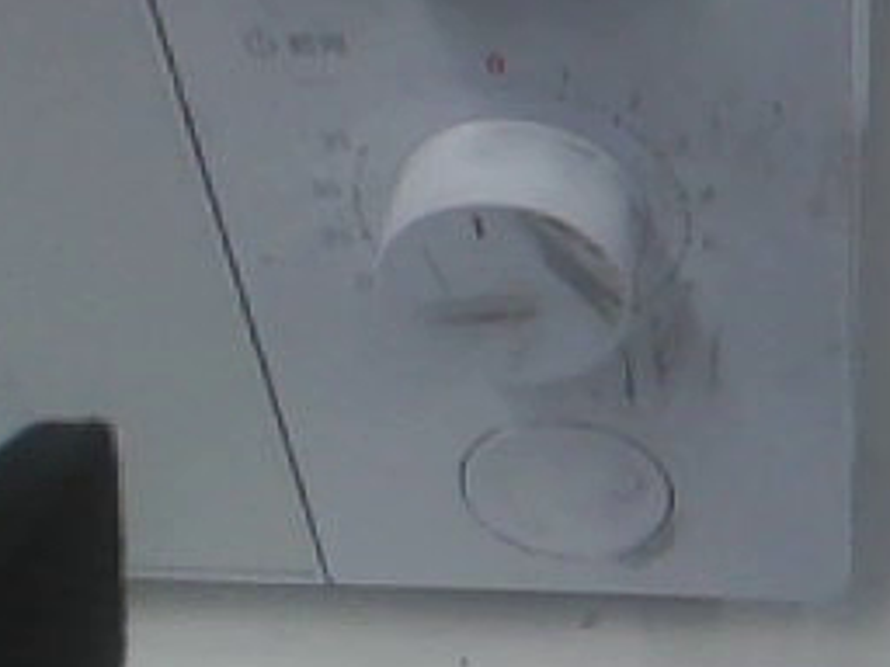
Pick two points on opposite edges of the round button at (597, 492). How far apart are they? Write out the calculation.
Real size ~ 3.5 cm
Edge pixels: (462, 483), (674, 498)
Apparent size = sqrt((674 - 462)**2 + (498 - 483)**2) = 213 px
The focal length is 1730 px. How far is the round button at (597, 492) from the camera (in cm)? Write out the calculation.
Depth = focal length * real size / apparent size = 1730 * 3.5 / 213 = 28.4 cm
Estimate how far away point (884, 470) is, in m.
0.348
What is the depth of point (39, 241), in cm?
26.7
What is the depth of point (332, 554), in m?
0.309
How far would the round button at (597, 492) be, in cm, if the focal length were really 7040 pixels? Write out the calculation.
Depth = focal length * real size / apparent size = 7040 * 3.5 / 213 = 115.7 cm
